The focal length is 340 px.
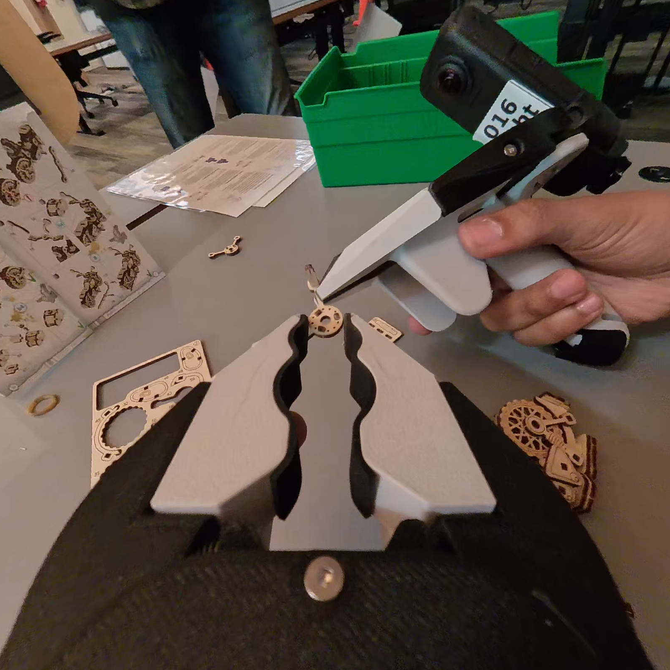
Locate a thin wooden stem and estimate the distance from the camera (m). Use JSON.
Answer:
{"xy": [311, 281], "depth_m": 0.166}

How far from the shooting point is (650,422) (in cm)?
19.4

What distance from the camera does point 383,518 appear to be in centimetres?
7.4

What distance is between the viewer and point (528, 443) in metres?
0.175

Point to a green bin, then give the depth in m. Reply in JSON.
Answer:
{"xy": [385, 133], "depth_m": 0.373}

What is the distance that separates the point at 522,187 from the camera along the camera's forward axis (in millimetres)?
168

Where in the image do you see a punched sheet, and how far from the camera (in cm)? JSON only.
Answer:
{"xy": [137, 403], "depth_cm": 25.1}

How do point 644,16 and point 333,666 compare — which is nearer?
point 333,666

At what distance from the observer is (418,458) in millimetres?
72

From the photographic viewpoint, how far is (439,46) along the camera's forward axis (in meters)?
0.197

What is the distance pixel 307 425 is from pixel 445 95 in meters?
0.225

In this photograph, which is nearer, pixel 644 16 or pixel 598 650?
pixel 598 650

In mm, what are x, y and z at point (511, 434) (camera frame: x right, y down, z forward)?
(93, 53, 178)

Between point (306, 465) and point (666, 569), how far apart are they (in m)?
0.178

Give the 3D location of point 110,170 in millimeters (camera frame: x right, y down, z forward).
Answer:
(-1796, -1304, 2730)

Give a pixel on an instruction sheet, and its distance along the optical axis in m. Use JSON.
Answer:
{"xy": [15, 229], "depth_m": 0.275}

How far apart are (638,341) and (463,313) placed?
163 millimetres

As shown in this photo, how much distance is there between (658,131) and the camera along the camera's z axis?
1.833m

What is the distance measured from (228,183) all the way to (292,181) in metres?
0.102

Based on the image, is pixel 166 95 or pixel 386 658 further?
pixel 166 95

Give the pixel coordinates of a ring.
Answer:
(42, 404)

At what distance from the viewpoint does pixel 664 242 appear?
0.517 ft

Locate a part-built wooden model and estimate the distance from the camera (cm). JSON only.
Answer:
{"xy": [546, 447], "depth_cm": 17.7}
